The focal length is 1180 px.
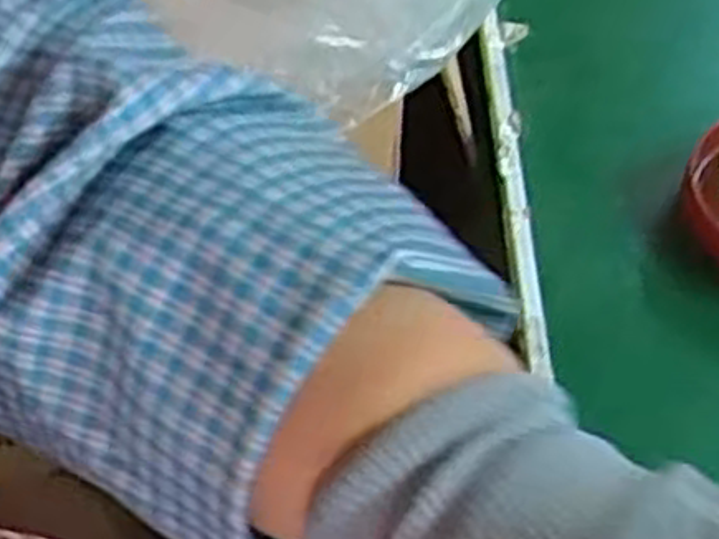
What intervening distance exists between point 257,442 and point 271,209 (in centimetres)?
5.0

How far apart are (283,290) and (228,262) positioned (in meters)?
0.014

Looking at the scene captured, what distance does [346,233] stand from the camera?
0.240m

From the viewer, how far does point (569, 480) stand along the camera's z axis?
21.6 cm

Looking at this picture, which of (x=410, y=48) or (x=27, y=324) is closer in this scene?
(x=27, y=324)

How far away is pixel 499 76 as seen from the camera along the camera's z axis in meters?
0.760

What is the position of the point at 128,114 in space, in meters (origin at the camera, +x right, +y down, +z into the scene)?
(-0.050, -0.033, 0.253)

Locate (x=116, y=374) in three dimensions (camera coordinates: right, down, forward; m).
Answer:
(-0.052, 0.023, 0.250)

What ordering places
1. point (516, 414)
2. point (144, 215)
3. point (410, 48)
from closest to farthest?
point (516, 414)
point (144, 215)
point (410, 48)

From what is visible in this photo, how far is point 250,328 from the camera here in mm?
233

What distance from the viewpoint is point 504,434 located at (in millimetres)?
222

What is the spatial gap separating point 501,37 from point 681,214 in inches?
7.28

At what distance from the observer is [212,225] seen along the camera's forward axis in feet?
0.794

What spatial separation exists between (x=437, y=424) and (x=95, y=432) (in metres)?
0.083

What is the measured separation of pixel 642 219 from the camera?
64.7 cm

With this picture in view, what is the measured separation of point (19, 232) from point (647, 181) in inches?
18.31

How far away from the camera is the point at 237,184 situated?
9.96 inches

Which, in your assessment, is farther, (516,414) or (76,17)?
(76,17)

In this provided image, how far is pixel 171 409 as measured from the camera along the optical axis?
24.0cm

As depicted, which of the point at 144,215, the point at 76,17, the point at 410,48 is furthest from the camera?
the point at 410,48

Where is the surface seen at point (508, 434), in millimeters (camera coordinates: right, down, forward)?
(28, 31, 222)

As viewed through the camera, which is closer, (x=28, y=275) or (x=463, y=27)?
(x=28, y=275)

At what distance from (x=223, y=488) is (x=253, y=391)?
0.023 m
